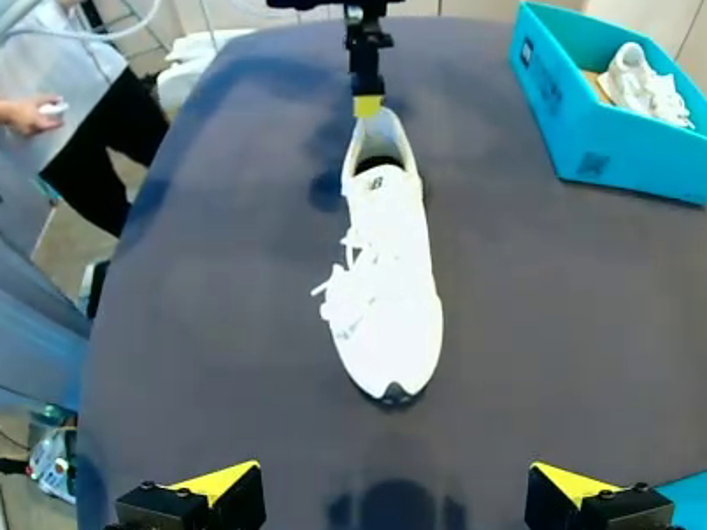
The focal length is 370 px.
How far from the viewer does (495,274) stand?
38.5 cm

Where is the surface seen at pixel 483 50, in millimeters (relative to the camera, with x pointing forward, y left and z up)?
(648, -248, 464)

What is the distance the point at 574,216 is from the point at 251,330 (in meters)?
0.42

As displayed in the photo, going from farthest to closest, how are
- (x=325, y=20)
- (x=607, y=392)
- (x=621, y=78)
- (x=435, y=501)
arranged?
(x=325, y=20) > (x=621, y=78) > (x=607, y=392) > (x=435, y=501)

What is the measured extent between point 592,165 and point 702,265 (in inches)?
9.03

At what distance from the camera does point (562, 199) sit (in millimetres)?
431

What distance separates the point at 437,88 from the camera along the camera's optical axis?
1.877 feet

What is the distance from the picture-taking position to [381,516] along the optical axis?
0.908 ft

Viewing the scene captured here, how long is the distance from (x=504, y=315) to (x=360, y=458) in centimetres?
20.7

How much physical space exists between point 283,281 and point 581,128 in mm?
403

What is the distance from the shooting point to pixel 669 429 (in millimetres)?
267

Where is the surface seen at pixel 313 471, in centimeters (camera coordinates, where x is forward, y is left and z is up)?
(30.5, 4.2, -18.9)

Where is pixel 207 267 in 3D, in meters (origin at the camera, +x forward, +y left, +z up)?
(0.436, 0.181, 0.002)

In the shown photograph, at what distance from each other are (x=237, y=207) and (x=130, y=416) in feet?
0.97

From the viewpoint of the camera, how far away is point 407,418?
321 mm

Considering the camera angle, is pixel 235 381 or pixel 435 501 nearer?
pixel 435 501

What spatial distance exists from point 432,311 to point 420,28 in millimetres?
717

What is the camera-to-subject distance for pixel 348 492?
29.2 cm

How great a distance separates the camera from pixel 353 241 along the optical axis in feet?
1.10

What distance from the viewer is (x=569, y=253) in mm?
389

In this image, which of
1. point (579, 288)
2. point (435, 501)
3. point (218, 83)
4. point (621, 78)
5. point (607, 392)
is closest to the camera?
point (435, 501)

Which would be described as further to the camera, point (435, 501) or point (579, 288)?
point (579, 288)

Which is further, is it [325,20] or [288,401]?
[325,20]
